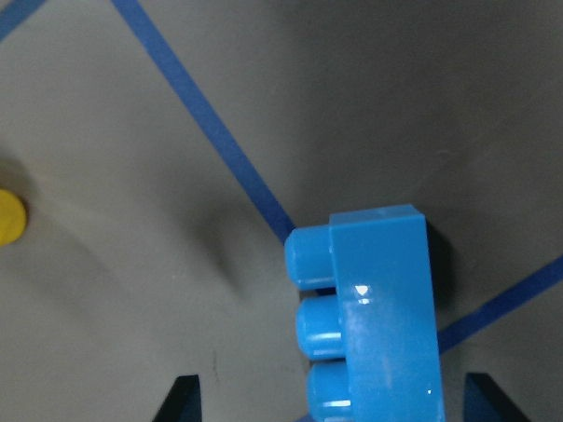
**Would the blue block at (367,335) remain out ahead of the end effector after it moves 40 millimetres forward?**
no

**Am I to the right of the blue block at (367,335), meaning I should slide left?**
no

